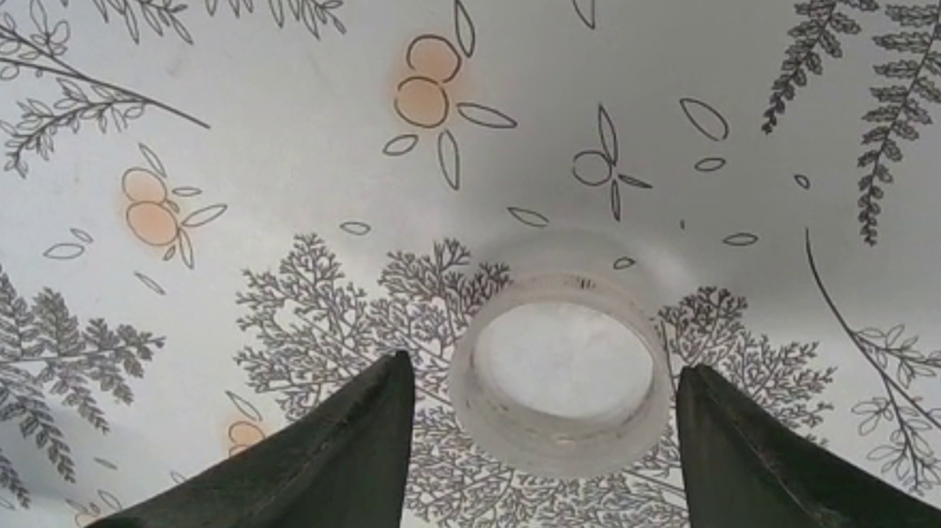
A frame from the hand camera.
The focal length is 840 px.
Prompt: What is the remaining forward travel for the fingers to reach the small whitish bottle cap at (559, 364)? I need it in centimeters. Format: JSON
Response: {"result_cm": 1.2}

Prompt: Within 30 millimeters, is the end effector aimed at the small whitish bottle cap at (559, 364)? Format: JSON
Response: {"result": true}

